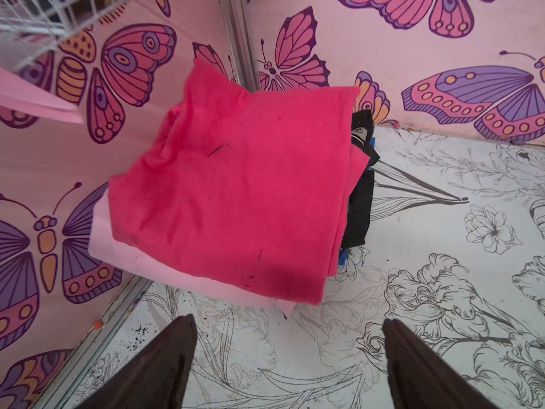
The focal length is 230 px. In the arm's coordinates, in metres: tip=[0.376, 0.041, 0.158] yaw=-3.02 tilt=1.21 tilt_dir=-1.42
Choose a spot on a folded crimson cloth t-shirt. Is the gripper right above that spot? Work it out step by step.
Folded crimson cloth t-shirt: pixel (241, 184)
Where the gripper would land: (303, 381)
Error right in the picture ≈ -0.051 m
Error up in the picture ≈ 0.135 m
Picture right, in the arm's axes = (cos(yaw), sin(yaw)) = (cos(-3.02), sin(-3.02)) = (-0.993, -0.121)
Picture up, in the arm's axes = (-sin(yaw), cos(yaw)) = (0.121, -0.993)
Move = error right × picture right + error up × picture up = -0.051 × (-0.993, -0.121) + 0.135 × (0.121, -0.993) = (0.067, -0.128) m
Target = tip + move = (0.376, 0.041) + (0.067, -0.128) = (0.443, -0.087) m
Length of the move = √(0.067² + (-0.128)²) = 0.144 m
Lined up (within 0.02 m)? 0.144 ≥ 0.02, so no
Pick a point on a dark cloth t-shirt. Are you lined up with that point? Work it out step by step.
Dark cloth t-shirt: pixel (359, 208)
Where the gripper would land: (303, 381)
Error right in the picture ≈ 0.075 m
Error up in the picture ≈ 0.153 m
Picture right, in the arm's axes = (cos(yaw), sin(yaw)) = (cos(-3.02), sin(-3.02)) = (-0.993, -0.121)
Picture up, in the arm's axes = (-sin(yaw), cos(yaw)) = (0.121, -0.993)
Move = error right × picture right + error up × picture up = 0.075 × (-0.993, -0.121) + 0.153 × (0.121, -0.993) = (-0.056, -0.161) m
Target = tip + move = (0.376, 0.041) + (-0.056, -0.161) = (0.320, -0.120) m
Length of the move = √((-0.056)² + (-0.161)²) = 0.170 m
Lined up (within 0.02 m)? 0.170 ≥ 0.02, so no
